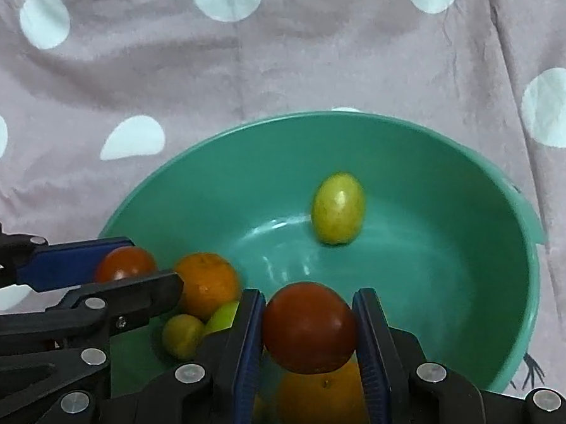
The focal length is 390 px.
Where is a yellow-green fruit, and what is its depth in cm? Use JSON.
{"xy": [338, 207], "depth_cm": 23.5}
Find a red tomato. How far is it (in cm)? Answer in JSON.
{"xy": [309, 325], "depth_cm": 10.5}
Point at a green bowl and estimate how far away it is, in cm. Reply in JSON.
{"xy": [500, 246], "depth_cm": 16.6}
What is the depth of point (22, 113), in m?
0.344
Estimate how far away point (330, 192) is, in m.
0.237
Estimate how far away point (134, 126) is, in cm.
36.5
